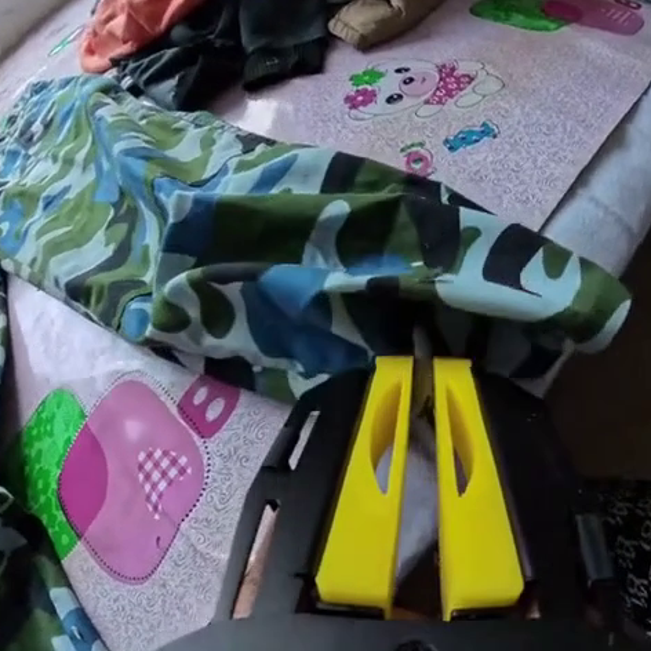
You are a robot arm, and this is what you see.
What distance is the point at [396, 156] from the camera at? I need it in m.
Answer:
Close to 0.30 meters.
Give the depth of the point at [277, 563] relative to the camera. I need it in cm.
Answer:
It's roughly 6 centimeters from the lens.
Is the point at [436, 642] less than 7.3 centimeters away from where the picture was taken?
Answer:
Yep
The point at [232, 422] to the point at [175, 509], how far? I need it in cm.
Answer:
Close to 7 centimeters.
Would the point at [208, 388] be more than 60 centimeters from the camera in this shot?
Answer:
Nope
